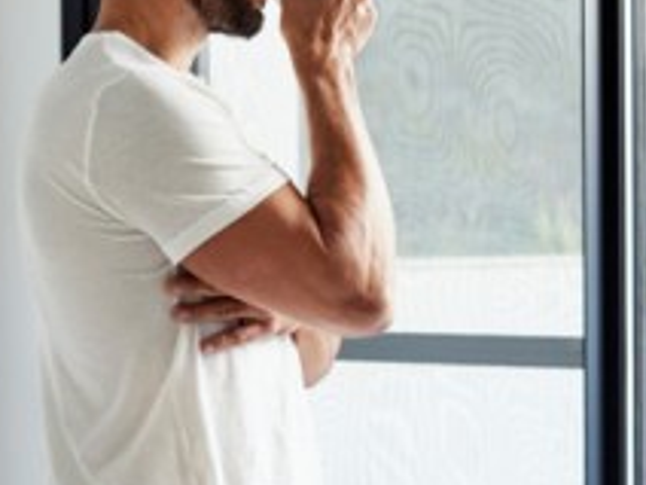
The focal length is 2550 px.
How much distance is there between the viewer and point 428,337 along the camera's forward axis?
10.1 ft

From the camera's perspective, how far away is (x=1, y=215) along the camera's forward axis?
368cm

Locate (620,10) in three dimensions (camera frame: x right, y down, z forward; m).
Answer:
(0.33, -0.26, 2.86)

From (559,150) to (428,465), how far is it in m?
0.43

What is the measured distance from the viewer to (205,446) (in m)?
2.15

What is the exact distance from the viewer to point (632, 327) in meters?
2.85

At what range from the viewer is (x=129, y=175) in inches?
85.2

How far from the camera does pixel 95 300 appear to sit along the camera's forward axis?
7.25 ft

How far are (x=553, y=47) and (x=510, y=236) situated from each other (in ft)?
0.74

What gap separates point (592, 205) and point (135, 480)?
0.86 metres

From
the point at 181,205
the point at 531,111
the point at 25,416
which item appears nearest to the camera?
the point at 181,205

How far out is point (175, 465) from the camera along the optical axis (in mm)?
2159

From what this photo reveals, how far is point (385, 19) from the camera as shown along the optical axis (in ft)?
10.3

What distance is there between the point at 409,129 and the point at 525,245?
23 centimetres

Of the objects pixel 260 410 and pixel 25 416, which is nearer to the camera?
pixel 260 410

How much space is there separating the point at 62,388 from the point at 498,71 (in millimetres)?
905

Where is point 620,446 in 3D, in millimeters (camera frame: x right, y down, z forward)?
(331, 228, 2852)

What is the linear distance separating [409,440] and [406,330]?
13 centimetres

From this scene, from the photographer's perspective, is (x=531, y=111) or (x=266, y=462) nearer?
(x=266, y=462)

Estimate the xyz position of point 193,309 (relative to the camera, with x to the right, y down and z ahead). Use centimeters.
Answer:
(-11, 6, 217)

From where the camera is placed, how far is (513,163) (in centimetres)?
297

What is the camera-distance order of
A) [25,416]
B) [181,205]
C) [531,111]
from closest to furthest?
[181,205], [531,111], [25,416]
